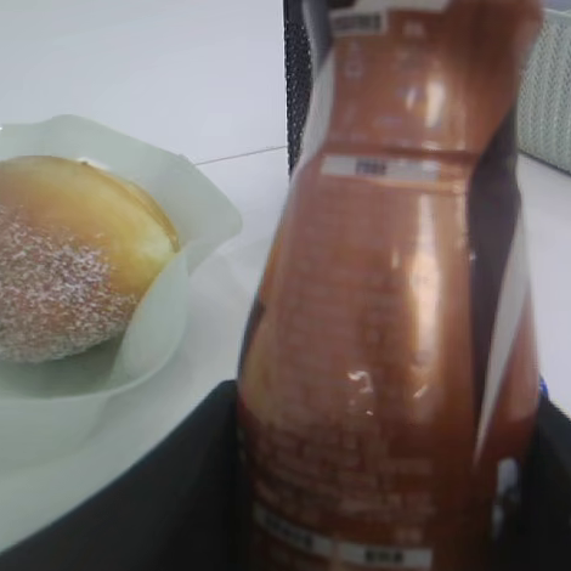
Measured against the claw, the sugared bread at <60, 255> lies left.
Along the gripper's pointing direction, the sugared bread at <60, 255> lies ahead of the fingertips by 0.059m.
